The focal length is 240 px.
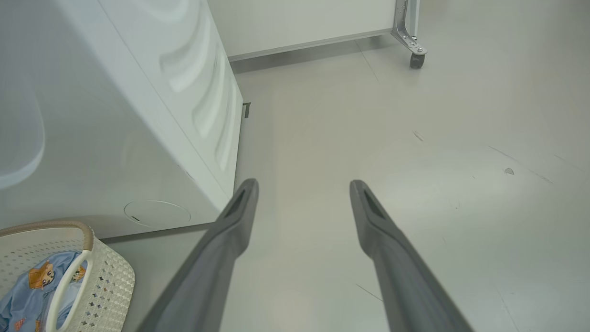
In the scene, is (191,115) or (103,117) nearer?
(103,117)

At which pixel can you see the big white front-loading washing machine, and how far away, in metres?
(132, 112), 0.266 metres

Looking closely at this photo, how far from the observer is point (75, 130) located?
27.3 cm

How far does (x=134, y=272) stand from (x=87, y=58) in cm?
42.1

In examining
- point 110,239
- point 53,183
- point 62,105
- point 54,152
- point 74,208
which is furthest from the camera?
point 110,239

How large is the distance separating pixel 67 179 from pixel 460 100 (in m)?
0.916

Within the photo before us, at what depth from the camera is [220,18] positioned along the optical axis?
729 millimetres

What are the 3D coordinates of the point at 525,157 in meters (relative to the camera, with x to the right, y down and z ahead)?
(0.531, -0.020, 0.525)

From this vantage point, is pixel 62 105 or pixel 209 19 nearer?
pixel 62 105

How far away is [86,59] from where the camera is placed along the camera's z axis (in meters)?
0.215

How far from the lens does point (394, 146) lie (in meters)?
0.592

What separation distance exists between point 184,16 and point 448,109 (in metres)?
0.690

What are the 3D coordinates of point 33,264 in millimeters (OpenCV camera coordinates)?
(-532, 201, 436)

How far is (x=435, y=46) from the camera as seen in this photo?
0.884m

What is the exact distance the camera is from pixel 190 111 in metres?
0.389

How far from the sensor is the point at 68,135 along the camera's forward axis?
27.6 centimetres

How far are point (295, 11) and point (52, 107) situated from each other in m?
0.727

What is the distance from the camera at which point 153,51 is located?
1.011 feet
